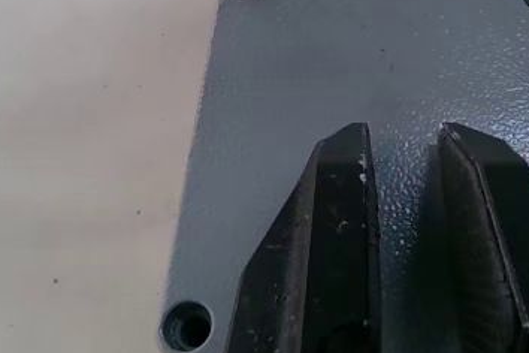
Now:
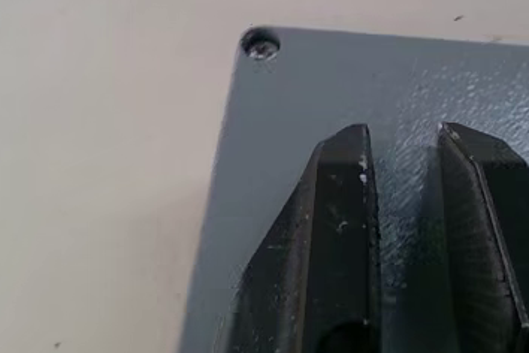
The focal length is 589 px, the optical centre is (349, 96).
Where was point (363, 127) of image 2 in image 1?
on the gripper
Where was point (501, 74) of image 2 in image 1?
[467, 14]
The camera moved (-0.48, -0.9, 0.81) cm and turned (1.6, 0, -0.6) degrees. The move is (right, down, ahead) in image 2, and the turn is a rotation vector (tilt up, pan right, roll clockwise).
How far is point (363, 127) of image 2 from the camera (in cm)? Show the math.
In image 1: it moves with the camera, so can't triangulate
Depth ~ 10.0 cm
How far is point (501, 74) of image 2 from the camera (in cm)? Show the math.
In image 1: (467, 14)
Lens distortion: small
With the camera's turn undone = (467, 14) rotated by (-1.6, 0, 0.6) degrees = (467, 32)
Shift in y = 32 - 74 = -42 px
Pixels from centre = 32 - 96 = -64 px
Depth = (focal length * move down - pixels from centre * move ahead) / shift = (589 * (-0.9) - (-64) * 0.81) / (-42) = (-530.1 - (-51.84)) / (-42) = -478.26 / (-42) = 11.4 cm
